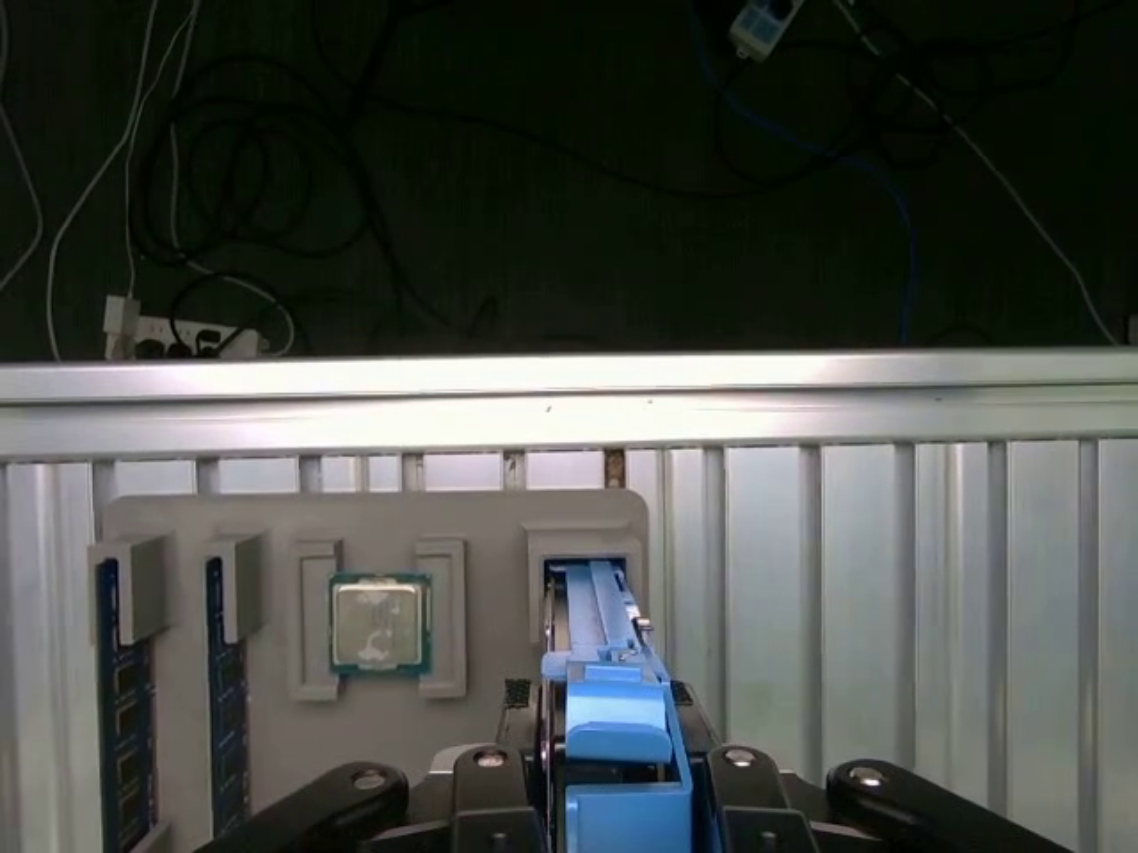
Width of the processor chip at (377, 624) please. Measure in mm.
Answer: 36 millimeters
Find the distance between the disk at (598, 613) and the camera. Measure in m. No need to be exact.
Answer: The disk at (598, 613) sits about 0.18 meters away.
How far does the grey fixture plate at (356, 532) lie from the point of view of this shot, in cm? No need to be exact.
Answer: It's about 27 centimeters away.
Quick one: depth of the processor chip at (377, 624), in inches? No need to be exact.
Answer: About 10 inches.
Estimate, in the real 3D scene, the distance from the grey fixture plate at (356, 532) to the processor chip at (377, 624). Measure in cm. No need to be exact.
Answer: roughly 4 centimeters
